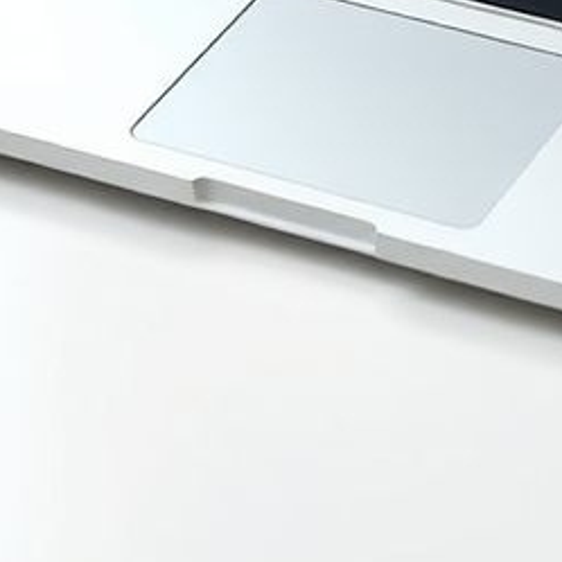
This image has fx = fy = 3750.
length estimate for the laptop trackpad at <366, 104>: 10.4 cm
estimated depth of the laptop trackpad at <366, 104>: 98.7 cm
